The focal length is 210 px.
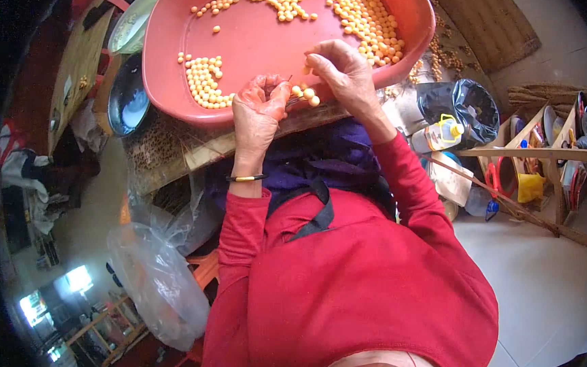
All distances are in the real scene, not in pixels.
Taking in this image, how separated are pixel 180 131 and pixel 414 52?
441mm

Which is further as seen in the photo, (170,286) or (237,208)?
(170,286)

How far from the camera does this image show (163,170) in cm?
39.2

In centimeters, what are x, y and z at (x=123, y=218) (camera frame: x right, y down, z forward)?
(-91.1, 16.8, 82.5)

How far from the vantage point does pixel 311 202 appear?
0.34 m

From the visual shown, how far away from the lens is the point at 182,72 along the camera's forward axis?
0.33 m

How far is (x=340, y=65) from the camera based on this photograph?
0.25 meters

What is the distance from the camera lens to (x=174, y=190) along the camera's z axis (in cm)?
70.1

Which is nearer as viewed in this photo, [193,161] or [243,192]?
[243,192]

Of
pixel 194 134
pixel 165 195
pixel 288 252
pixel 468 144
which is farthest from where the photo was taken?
pixel 165 195

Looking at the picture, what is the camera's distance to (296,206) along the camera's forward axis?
0.35m

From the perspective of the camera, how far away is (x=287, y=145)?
436 millimetres

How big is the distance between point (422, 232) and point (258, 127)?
0.26 m

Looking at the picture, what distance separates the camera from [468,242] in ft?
1.53

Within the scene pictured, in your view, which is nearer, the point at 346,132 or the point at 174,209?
the point at 346,132

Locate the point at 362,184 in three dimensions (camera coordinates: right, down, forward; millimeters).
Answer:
(132, 1, 385)

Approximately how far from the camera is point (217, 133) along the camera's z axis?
0.36 metres

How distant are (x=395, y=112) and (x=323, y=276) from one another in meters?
0.78

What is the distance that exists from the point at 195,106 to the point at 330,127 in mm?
265

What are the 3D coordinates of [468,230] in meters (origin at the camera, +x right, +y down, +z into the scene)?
(0.534, 0.140, 0.461)

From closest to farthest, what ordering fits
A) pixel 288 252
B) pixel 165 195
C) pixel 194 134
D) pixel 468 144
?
1. pixel 288 252
2. pixel 194 134
3. pixel 468 144
4. pixel 165 195

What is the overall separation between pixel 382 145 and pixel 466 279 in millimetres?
219

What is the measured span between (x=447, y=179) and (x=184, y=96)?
31.17 inches
